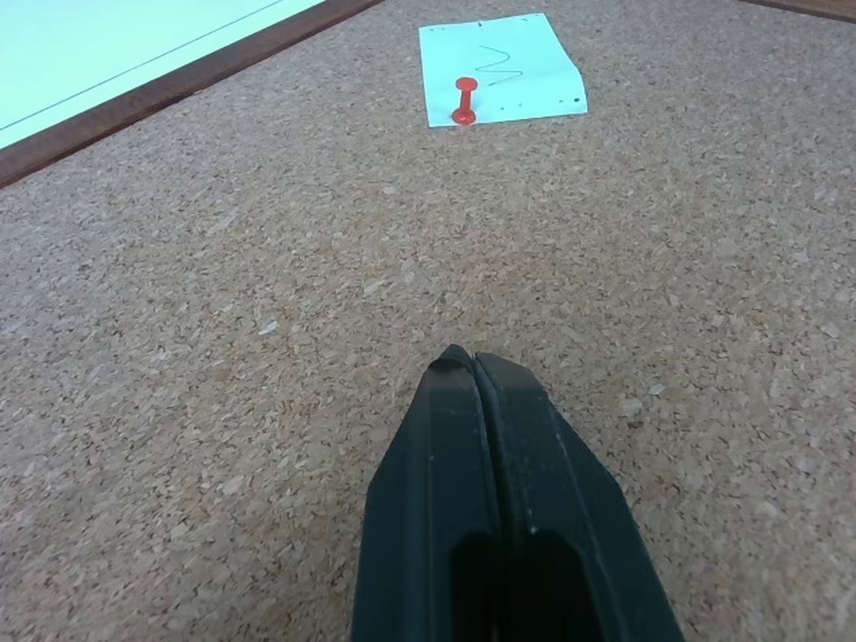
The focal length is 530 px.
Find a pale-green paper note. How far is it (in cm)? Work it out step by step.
Position in the image: (503, 71)
Edge pixels: (421, 79), (573, 62)
Apparent size = sqrt((573 - 421)^2 + (79 - 62)^2) = 153 px
True size ≈ 5.4 cm
Distance from the camera = focal length * true size / apparent size = 530 * 5.4 / 153 = 18.7 cm
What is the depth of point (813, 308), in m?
0.112
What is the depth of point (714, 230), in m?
0.128
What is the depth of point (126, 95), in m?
0.184
